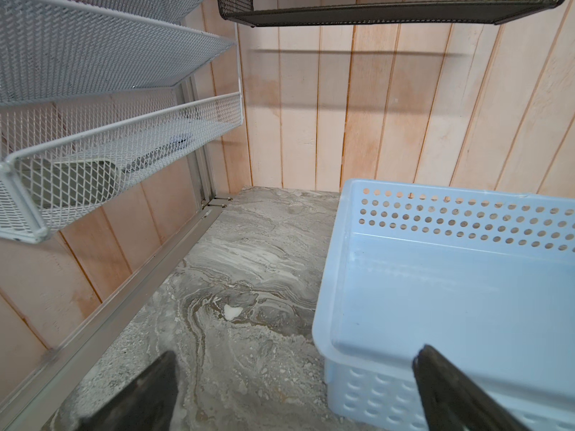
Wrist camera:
[request] For this image, determine the depth of the spot at pixel (295, 414).
1) 17.9 cm 2) 31.2 cm 3) 54.2 cm
[reply] 1
[request] Guess how far the spot at pixel (530, 362) is from the lens.
1) 19.6 cm 2) 9.5 cm
[reply] 1
[request] The spot at pixel (240, 52) — depth?
1) 4.6 cm 2) 40.3 cm 3) 19.6 cm 4) 9.5 cm
[reply] 2
[request] Can you tell me whether the spot at pixel (257, 361) or the spot at pixel (122, 278) is closer to the camera?
1) the spot at pixel (257, 361) 2) the spot at pixel (122, 278)
[reply] 1
[request] Is the spot at pixel (286, 77) in excess of 100 cm from the lens?
1) Yes 2) No
[reply] 2
